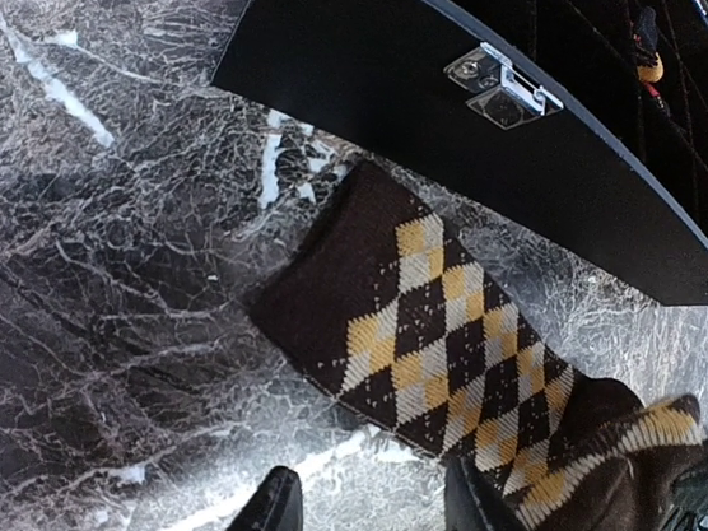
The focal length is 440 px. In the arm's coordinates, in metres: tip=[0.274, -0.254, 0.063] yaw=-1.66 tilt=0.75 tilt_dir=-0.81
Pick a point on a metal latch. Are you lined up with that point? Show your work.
Metal latch: pixel (508, 99)
Where the gripper would land if lowered vertically: (290, 428)
Error right in the picture ≈ 0.026 m
Error up in the picture ≈ 0.090 m
Picture right, in the arm's axes = (cos(yaw), sin(yaw)) = (cos(-1.66), sin(-1.66)) = (-0.089, -0.996)
Picture up, in the arm's axes = (-sin(yaw), cos(yaw)) = (0.996, -0.089)
Move = error right * picture right + error up * picture up = 0.026 * (-0.089, -0.996) + 0.090 * (0.996, -0.089) = (0.087, -0.034) m
New position = tip + move = (0.274, -0.254) + (0.087, -0.034) = (0.361, -0.288) m
Length of the move = sqrt(0.087^2 + (-0.034)^2) = 0.093 m
Lined up (within 0.02 m)? 0.093 >= 0.02, so no
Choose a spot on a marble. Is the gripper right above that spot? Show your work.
Marble: pixel (140, 195)
Where the gripper would land if lowered vertically: (290, 428)
Error right in the picture ≈ -0.049 m
Error up in the picture ≈ 0.074 m
Picture right, in the arm's axes = (cos(yaw), sin(yaw)) = (cos(-1.66), sin(-1.66)) = (-0.089, -0.996)
Picture up, in the arm's axes = (-sin(yaw), cos(yaw)) = (0.996, -0.089)
Move = error right * picture right + error up * picture up = -0.049 * (-0.089, -0.996) + 0.074 * (0.996, -0.089) = (0.078, 0.042) m
New position = tip + move = (0.274, -0.254) + (0.078, 0.042) = (0.352, -0.212) m
Length of the move = sqrt(0.078^2 + 0.042^2) = 0.089 m
Lined up (within 0.02 m)? 0.089 >= 0.02, so no
